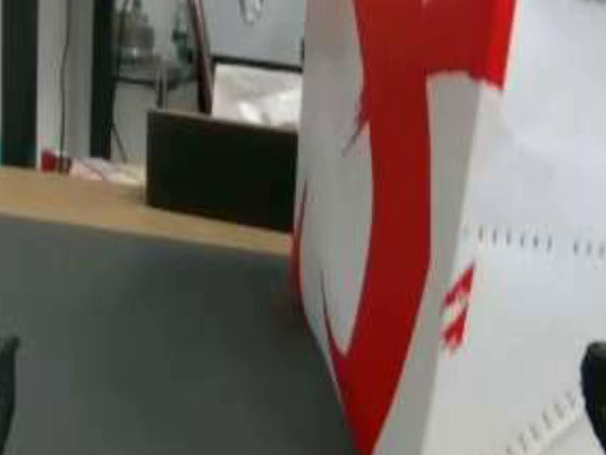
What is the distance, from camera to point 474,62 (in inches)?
8.68

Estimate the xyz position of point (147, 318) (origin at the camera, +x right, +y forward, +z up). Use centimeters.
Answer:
(-10.2, 43.5, -4.5)

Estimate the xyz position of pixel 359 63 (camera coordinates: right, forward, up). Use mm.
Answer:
(23, 301, 51)

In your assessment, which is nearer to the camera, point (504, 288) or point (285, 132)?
point (504, 288)

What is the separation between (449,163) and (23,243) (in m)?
0.420

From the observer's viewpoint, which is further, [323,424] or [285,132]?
[285,132]

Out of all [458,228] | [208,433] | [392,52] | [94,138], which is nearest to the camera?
[458,228]

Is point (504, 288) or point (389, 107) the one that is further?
point (389, 107)

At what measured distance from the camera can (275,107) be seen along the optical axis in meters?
0.743

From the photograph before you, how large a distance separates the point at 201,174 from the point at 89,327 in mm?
321

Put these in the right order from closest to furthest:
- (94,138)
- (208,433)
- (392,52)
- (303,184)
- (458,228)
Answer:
(458,228), (392,52), (208,433), (303,184), (94,138)

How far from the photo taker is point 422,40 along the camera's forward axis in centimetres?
24.9

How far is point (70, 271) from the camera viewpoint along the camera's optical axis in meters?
0.497

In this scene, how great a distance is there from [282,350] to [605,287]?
226mm

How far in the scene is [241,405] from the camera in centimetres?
35.0

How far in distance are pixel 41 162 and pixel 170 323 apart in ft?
2.623

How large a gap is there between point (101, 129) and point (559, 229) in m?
1.378

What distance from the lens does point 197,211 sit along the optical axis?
719mm

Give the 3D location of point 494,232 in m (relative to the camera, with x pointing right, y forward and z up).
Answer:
(0.060, 0.223, -0.002)

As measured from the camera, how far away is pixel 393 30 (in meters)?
0.271

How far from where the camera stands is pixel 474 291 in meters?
0.225

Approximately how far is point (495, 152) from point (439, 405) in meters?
0.064

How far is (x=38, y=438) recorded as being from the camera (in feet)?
0.945
